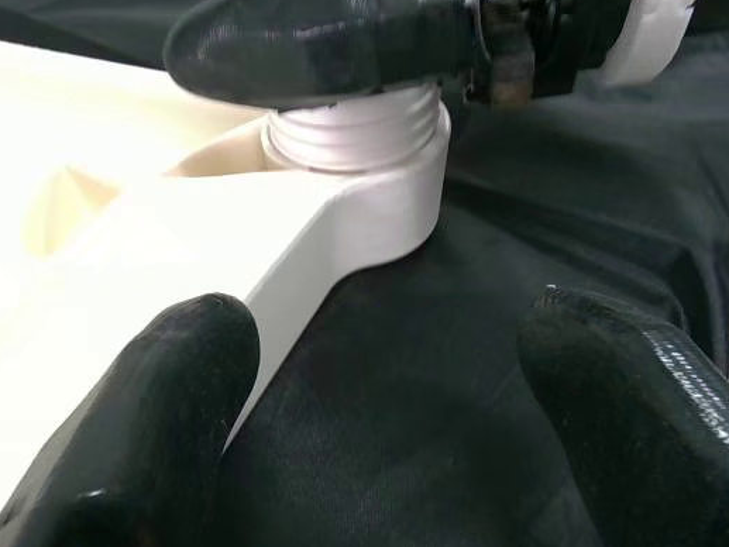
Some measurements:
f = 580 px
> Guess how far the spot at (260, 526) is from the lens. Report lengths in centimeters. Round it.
Approximately 11 centimeters.
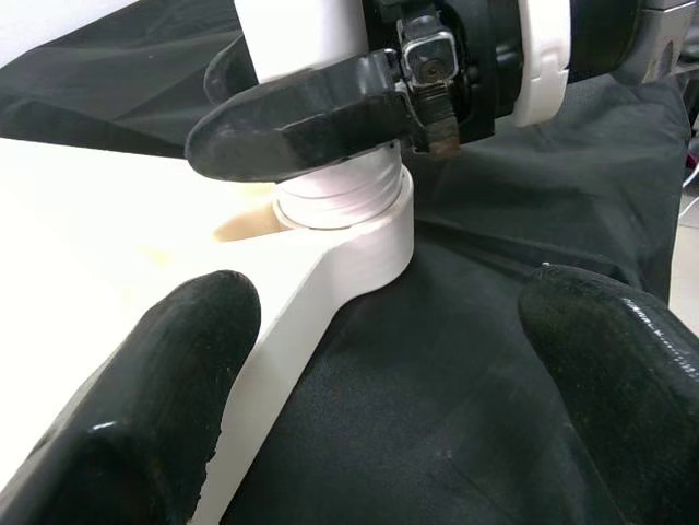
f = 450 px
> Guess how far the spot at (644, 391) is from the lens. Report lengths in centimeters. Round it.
Approximately 6 centimeters.
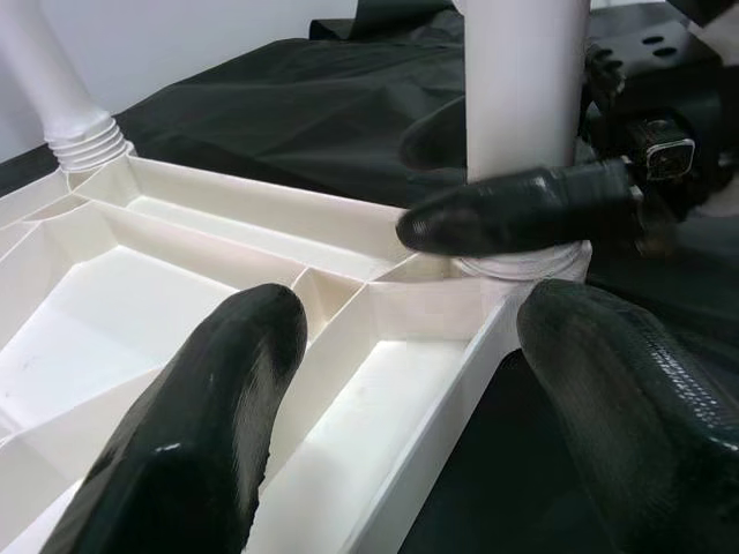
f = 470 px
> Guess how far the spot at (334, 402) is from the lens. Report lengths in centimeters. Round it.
Approximately 17 centimeters.
